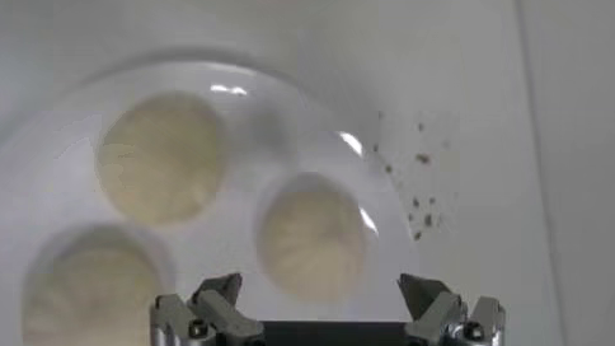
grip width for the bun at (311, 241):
8 cm
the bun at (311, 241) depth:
32 cm
